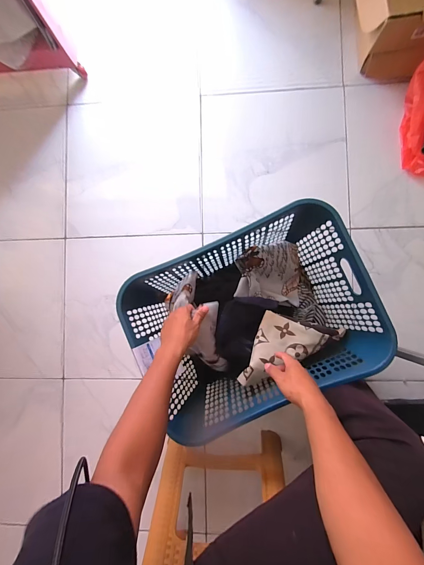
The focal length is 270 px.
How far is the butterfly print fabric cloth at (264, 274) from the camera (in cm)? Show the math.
Opposite edges: (280, 241), (280, 302)
Real size ~ 18.1 cm
Size in pixels = 302 - 241 = 61 px
Depth = focal length * real size / size in pixels = 270 * 18.1 / 61 = 80.1 cm
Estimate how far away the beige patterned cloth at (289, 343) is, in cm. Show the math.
Opposite edges: (277, 313), (246, 386)
Real size ~ 20.5 cm
Size in pixels = sqrt((277 - 246)**2 + (386 - 313)**2) = 79 px
Depth = focal length * real size / size in pixels = 270 * 20.5 / 79 = 70.1 cm
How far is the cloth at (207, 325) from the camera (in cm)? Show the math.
Opposite edges: (180, 280), (224, 371)
Real size ~ 26.2 cm
Size in pixels = sqrt((224 - 180)**2 + (371 - 280)**2) = 101 px
Depth = focal length * real size / size in pixels = 270 * 26.2 / 101 = 70.0 cm
